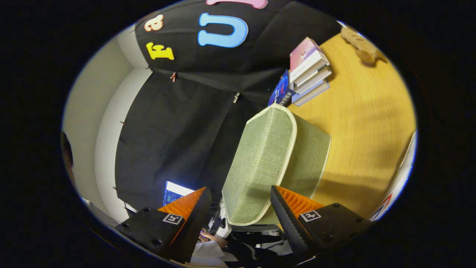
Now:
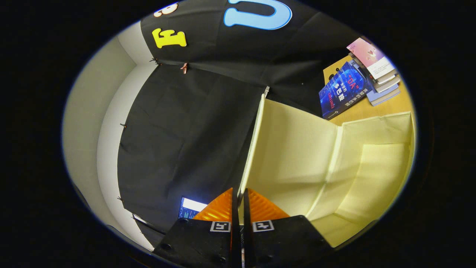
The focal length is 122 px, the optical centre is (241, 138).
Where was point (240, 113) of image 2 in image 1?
[213, 115]
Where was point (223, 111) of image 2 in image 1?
[201, 113]
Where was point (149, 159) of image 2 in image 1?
[143, 150]
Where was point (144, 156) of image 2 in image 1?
[139, 149]
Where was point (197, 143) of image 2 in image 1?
[180, 138]
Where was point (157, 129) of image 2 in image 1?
[150, 127]
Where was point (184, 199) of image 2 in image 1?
[168, 182]
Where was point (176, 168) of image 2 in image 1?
[163, 158]
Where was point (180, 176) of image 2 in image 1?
[166, 165]
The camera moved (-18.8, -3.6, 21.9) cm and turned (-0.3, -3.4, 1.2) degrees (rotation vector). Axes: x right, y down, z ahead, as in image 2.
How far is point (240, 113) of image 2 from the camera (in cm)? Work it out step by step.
Same point in image 1: (213, 115)
Lens distortion: too large to triangulate
Depth by eye: about 88.4 cm
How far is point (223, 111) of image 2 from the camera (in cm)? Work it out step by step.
Same point in image 1: (201, 113)
Lens distortion: too large to triangulate
Depth by eye: about 87.9 cm
